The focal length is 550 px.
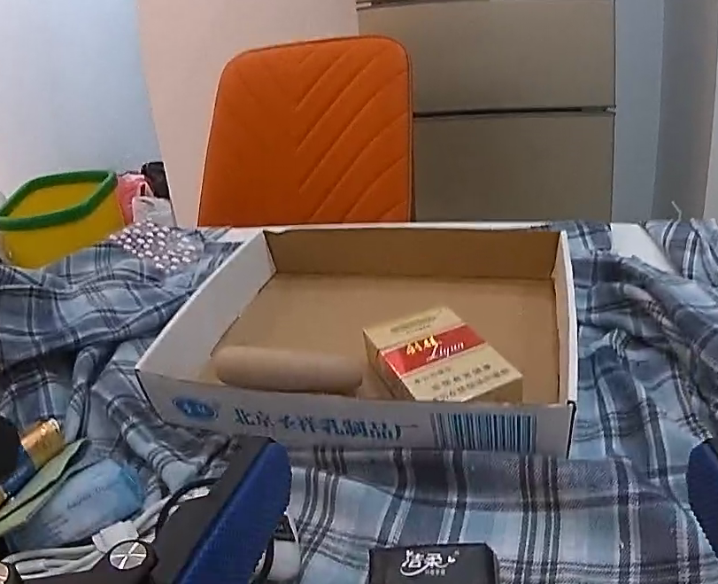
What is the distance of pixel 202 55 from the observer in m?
1.635

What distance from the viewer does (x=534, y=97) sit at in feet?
3.258

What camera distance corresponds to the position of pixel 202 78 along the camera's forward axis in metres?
1.677

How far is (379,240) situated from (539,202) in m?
0.794

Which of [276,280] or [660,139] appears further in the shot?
[660,139]

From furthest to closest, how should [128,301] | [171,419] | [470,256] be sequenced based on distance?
[128,301] > [470,256] > [171,419]

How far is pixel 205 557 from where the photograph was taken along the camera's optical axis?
0.078 meters

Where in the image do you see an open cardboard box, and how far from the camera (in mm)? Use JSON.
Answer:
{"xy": [358, 421], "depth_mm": 256}

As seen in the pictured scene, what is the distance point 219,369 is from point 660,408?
234mm

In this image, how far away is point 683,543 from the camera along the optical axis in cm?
17.0

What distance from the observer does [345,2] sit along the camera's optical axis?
1452mm

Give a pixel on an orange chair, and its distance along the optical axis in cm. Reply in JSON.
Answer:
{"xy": [312, 136], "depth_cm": 73.1}

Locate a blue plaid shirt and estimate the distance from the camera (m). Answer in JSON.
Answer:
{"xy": [667, 366], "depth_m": 0.275}

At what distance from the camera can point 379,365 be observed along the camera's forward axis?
312 millimetres

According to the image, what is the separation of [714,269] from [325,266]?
306mm

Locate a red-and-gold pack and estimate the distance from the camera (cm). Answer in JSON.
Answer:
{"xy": [441, 362], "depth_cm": 28.6}

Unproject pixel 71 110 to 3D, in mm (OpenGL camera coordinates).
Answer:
(-1761, 1027, -2776)

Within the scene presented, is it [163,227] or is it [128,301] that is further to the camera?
[163,227]

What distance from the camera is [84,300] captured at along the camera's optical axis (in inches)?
15.58

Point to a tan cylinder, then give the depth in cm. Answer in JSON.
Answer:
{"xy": [285, 371], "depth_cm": 26.2}

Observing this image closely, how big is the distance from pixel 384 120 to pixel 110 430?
0.502 meters

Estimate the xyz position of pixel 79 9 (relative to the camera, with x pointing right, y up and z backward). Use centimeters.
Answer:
(-177.6, 161.6, -262.6)
